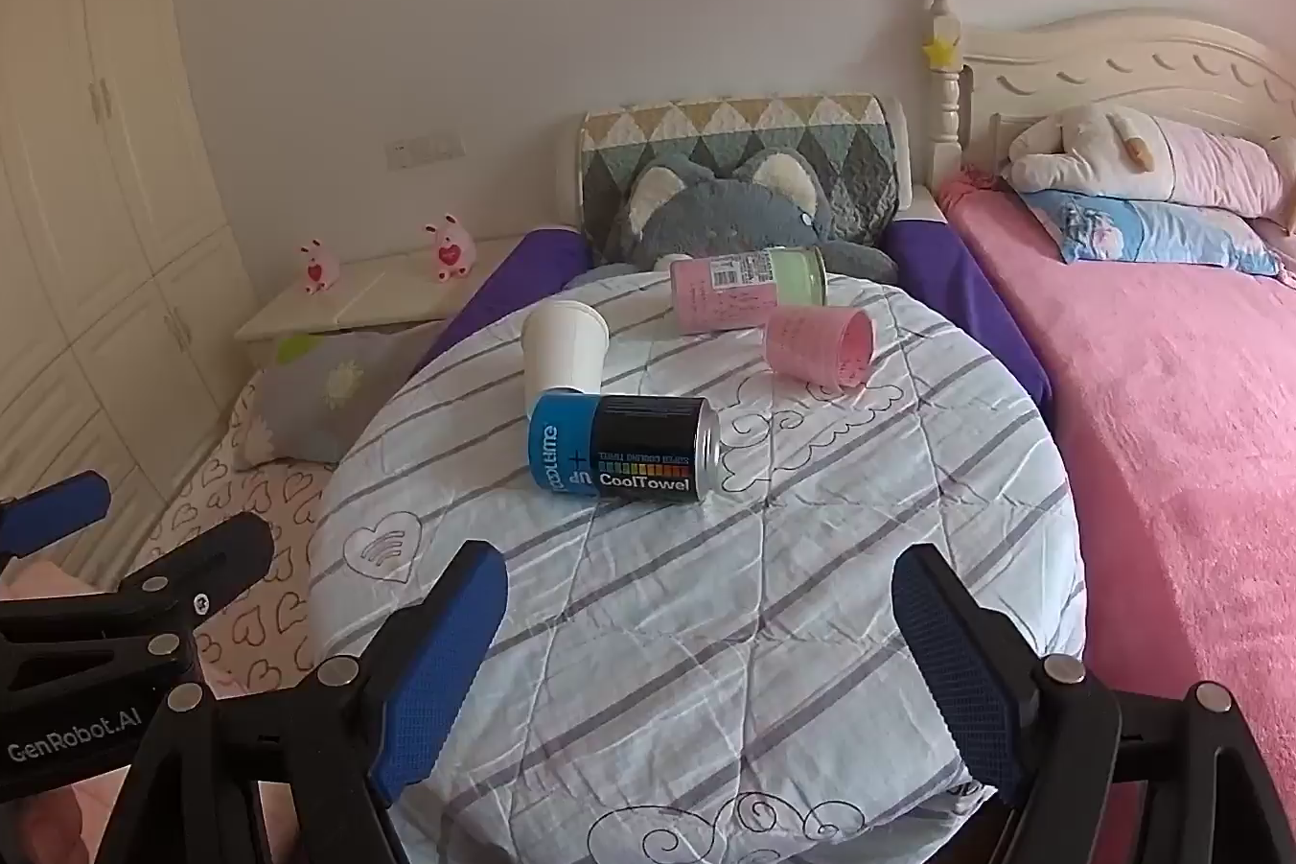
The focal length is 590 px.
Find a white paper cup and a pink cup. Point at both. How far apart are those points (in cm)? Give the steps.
White paper cup: pixel (566, 335), depth ≈ 44.5 cm
Pink cup: pixel (811, 343), depth ≈ 42.7 cm
Offset across the image ≈ 18.4 cm
Depth offset = 44.5 - 42.7 = 1.8 cm
Total distance = sqrt(offset across the image^2 + depth offset^2) = sqrt(18.4^2 + 1.8^2) = 18.5 cm
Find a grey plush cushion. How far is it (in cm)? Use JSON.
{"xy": [326, 386], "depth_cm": 112.1}
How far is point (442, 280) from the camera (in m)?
1.367
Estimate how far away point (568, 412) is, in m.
0.363
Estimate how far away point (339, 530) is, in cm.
37.2
